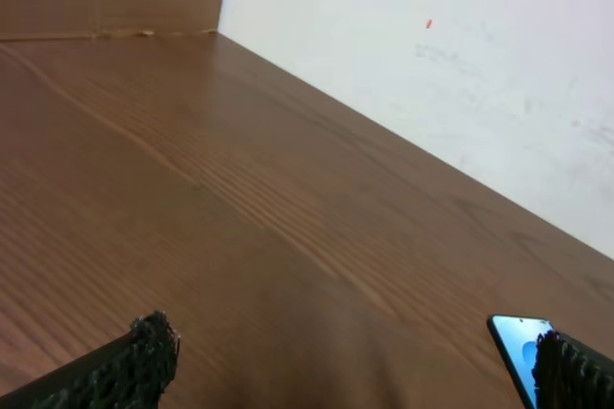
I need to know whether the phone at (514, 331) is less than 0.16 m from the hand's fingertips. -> nope
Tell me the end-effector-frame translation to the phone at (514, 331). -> 0.145 m right; 0.178 m down; 0.198 m forward
